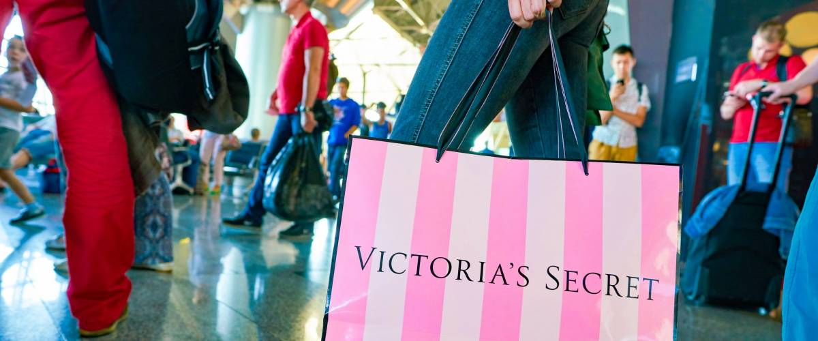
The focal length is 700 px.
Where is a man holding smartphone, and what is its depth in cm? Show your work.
Pixel: (768, 114)
Edges: (752, 188), (769, 21)
Apparent size = √((769 − 752)² + (188 − 21)²) = 168 px
Real size ≈ 87.7 cm
Depth = focal length × real size ÷ apparent size = 700 × 87.7 ÷ 168 = 365.4 cm
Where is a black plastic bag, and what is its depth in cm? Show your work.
Pixel: (298, 183)
Edges: (293, 136), (302, 221)
Apparent size = √((302 − 293)² + (221 − 136)²) = 85 px
Real size ≈ 49.2 cm
Depth = focal length × real size ÷ apparent size = 700 × 49.2 ÷ 85 = 405.2 cm
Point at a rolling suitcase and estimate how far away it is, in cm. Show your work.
Pixel: (740, 245)
Edges: (724, 304), (793, 101)
Apparent size = √((793 − 724)² + (304 − 101)²) = 214 px
Real size ≈ 101.4 cm
Depth = focal length × real size ÷ apparent size = 700 × 101.4 ÷ 214 = 331.7 cm
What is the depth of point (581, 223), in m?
1.535
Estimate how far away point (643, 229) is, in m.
1.532
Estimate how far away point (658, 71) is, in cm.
507.2
